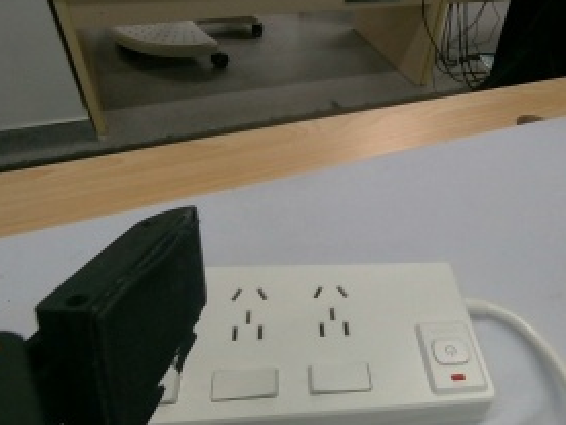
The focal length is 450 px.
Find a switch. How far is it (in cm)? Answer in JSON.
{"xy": [243, 382], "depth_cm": 20.5}
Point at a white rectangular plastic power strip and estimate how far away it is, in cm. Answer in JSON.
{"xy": [335, 350], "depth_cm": 22.4}
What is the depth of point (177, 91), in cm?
158.5
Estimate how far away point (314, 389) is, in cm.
20.6
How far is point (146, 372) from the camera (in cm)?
7.1
